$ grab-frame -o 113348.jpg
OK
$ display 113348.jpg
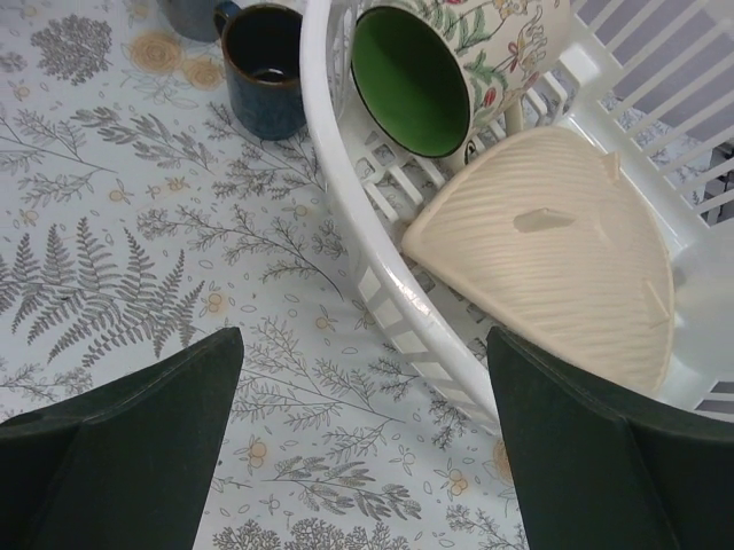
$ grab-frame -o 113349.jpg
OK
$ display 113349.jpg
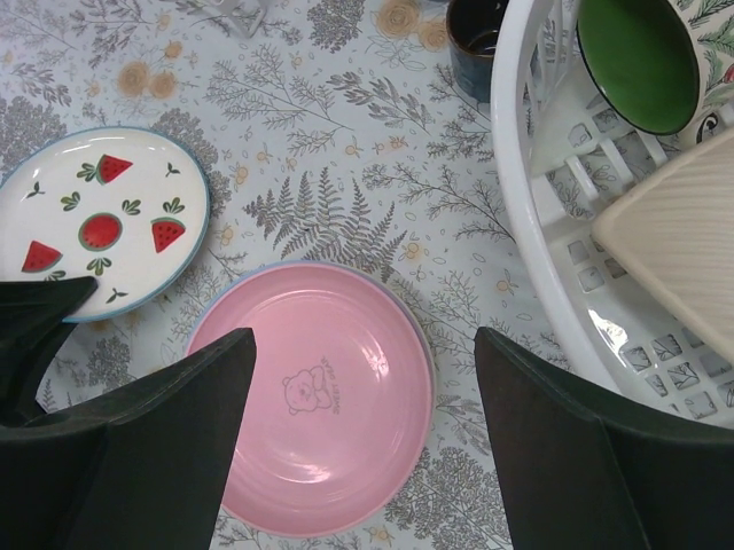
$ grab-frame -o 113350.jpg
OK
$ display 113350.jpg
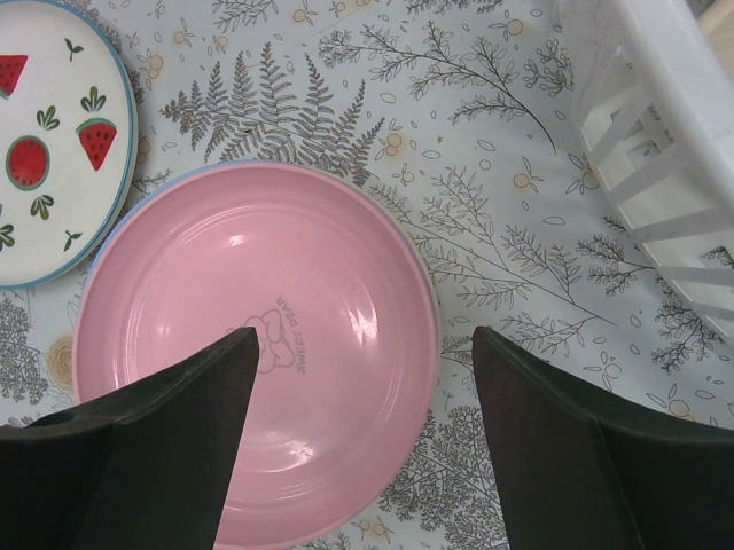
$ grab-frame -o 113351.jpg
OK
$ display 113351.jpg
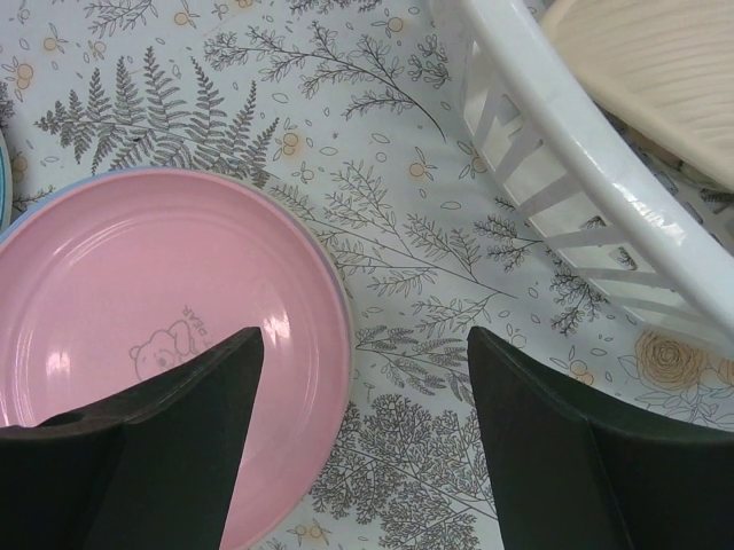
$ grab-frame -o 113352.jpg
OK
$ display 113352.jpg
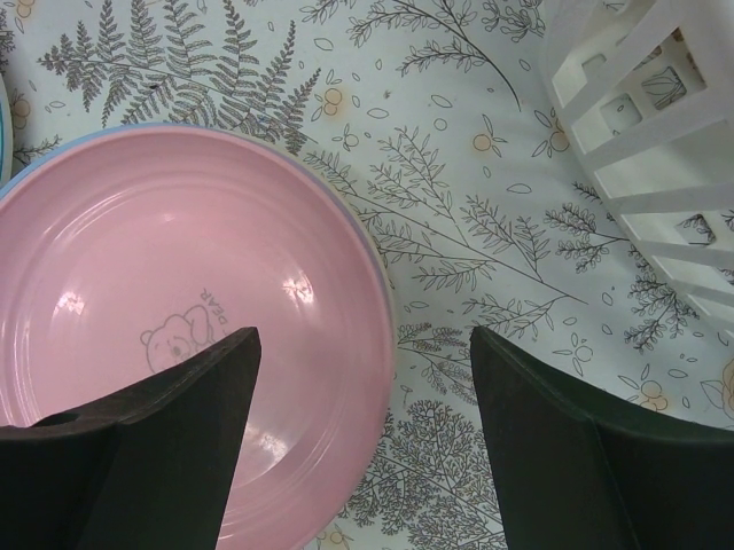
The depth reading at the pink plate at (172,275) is 214 millimeters.
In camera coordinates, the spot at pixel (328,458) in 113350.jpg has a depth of 239 millimeters.
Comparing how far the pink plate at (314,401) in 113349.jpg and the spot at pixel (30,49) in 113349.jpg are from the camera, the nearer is the pink plate at (314,401) in 113349.jpg.
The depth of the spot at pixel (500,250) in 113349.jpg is 359 millimeters.
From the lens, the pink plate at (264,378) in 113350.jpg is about 253 millimeters away.
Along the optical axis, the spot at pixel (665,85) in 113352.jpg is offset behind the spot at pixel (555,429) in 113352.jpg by 124 millimeters.
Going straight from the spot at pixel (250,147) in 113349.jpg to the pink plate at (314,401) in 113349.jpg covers 245 millimeters.
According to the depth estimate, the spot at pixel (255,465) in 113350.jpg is 248 millimeters from the camera.
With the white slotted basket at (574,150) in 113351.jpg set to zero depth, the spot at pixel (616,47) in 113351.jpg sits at 83 millimeters.
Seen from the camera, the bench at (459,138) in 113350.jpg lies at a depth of 264 millimeters.
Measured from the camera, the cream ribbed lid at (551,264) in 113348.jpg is 282 millimeters away.
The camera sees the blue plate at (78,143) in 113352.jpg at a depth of 196 millimeters.
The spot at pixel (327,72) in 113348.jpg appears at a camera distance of 203 millimeters.
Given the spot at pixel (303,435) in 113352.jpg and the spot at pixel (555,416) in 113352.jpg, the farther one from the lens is the spot at pixel (303,435) in 113352.jpg.
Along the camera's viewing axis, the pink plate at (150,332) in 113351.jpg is 244 millimeters out.
